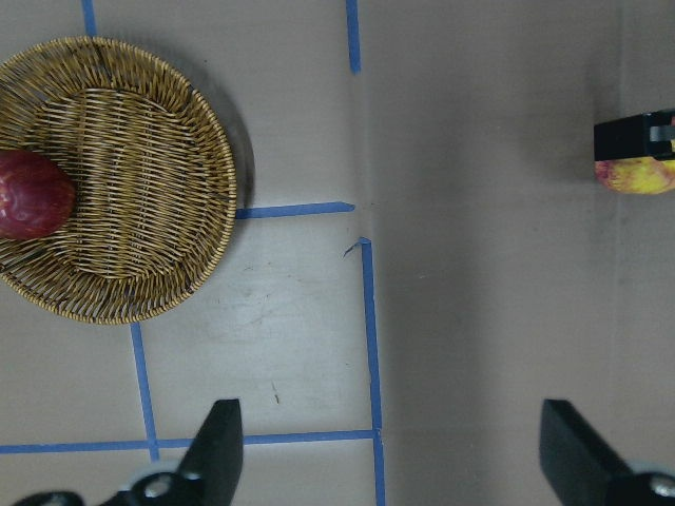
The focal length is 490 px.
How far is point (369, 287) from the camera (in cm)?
49.1
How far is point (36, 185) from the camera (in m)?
0.420
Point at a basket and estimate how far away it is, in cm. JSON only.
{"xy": [95, 104], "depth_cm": 45.3}
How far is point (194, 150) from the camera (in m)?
0.461
